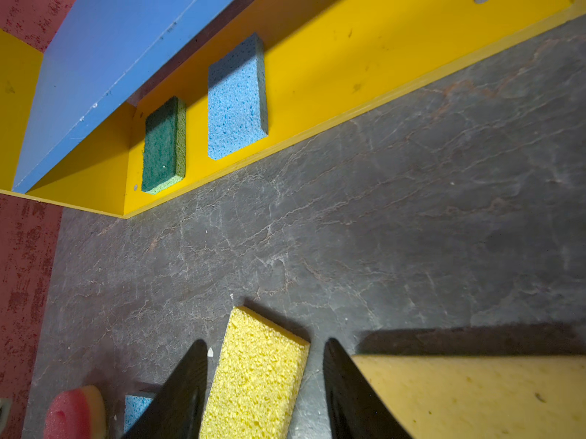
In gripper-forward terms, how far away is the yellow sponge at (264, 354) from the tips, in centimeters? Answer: around 7.0 cm
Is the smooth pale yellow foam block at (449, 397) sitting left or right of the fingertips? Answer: right
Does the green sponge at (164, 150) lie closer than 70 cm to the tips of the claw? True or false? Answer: true
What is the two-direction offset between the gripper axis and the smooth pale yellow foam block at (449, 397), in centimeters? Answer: 10.1 cm right and 5.2 cm down
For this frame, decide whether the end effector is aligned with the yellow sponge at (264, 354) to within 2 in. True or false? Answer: false
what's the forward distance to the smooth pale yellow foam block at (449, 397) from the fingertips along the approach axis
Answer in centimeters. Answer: around 1.2 cm
